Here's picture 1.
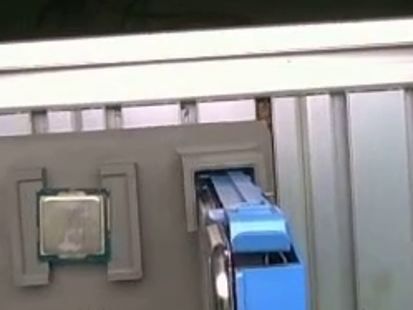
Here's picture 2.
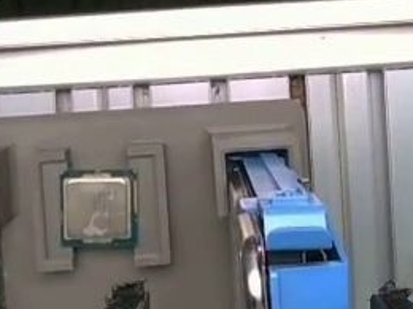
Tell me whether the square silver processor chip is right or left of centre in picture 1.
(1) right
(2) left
(2)
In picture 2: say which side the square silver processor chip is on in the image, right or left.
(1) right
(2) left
(2)
